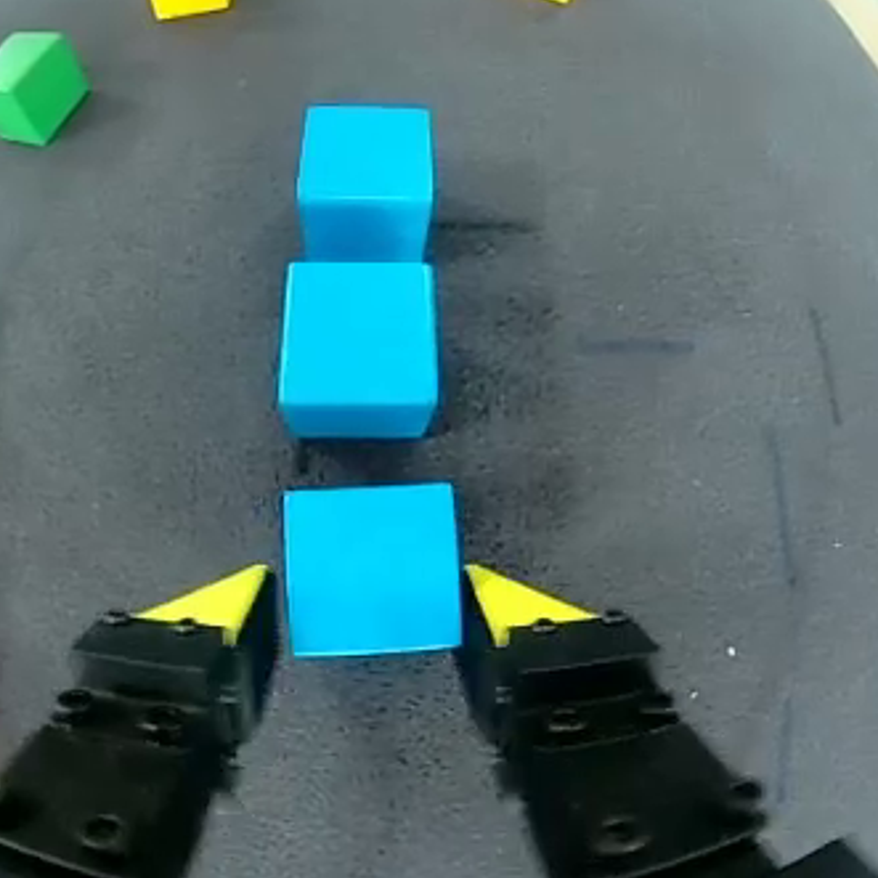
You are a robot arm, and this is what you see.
Compared with the green cube seen at [30, 86], is the blue cube seen at [372, 550] closer to the camera or farther from it?
Answer:
Closer
Would a person carrying the blue cube seen at [372, 550] over to the green cube seen at [30, 86] have to move it toward the right or the left side of the photo?
Answer:
Left
Does the blue cube seen at [372, 550] measure wider than 1.6 cm?
Answer:
Yes
